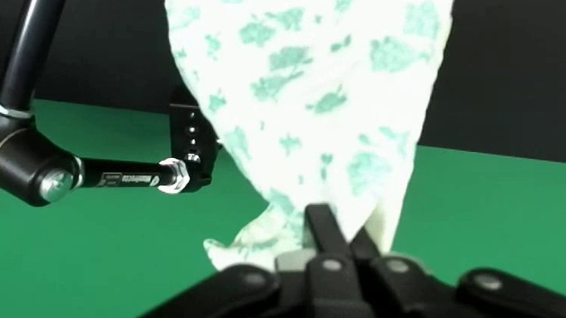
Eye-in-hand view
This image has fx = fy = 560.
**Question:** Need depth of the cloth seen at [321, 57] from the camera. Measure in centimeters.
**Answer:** about 17.8 cm

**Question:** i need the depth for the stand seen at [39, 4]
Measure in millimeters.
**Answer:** about 295 mm

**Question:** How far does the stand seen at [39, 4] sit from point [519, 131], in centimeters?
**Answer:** about 44.1 cm

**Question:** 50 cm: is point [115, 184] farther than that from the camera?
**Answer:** no

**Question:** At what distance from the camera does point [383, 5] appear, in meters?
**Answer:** about 0.176 m

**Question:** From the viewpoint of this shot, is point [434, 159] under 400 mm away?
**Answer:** no

